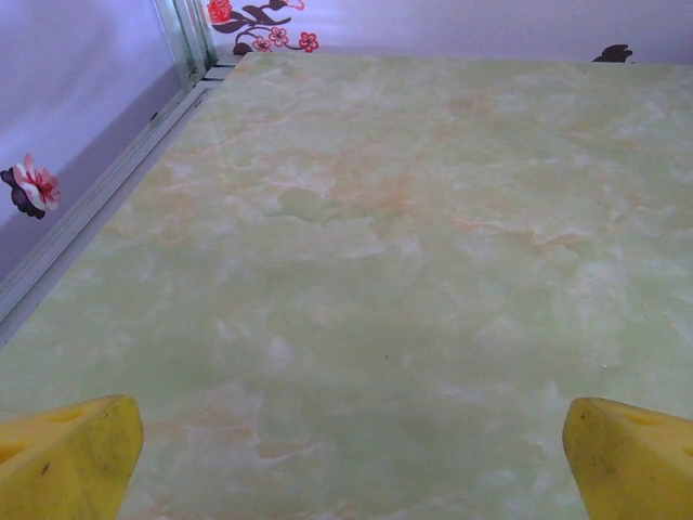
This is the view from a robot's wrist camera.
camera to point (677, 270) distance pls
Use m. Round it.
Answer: It's 0.21 m away.
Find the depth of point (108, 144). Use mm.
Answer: Maybe 361 mm.
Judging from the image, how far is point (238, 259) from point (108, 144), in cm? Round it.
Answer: approx 22 cm
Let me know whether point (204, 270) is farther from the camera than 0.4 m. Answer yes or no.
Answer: No.
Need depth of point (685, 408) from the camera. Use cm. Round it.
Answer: Approximately 16 cm.
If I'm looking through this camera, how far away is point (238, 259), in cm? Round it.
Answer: Point (238, 259) sits about 23 cm away.
